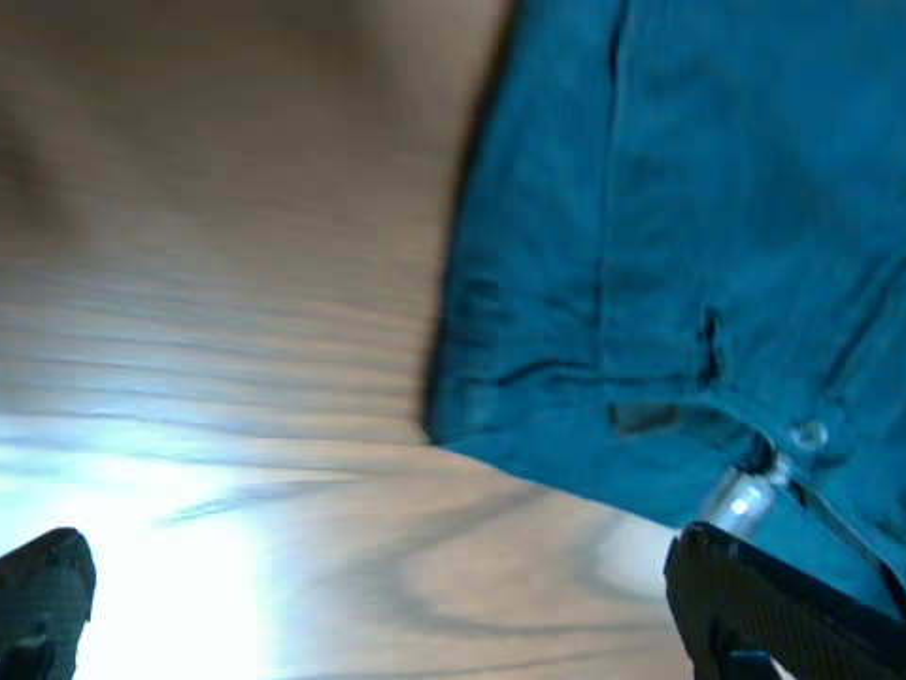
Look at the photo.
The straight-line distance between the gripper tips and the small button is 289mm.
